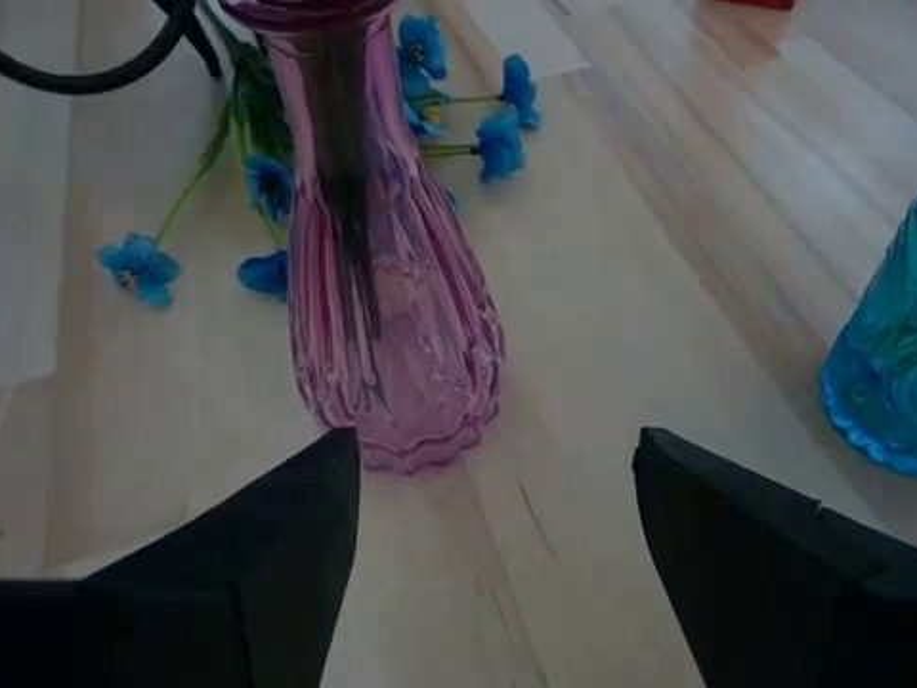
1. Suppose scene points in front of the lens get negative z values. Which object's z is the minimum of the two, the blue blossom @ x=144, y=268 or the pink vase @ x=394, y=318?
The blue blossom
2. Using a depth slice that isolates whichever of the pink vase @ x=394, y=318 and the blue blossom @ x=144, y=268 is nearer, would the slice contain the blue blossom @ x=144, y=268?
No
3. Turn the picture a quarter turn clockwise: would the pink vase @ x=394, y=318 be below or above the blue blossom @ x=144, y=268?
Below
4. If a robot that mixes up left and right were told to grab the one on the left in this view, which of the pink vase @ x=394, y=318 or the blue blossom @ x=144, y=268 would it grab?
The pink vase
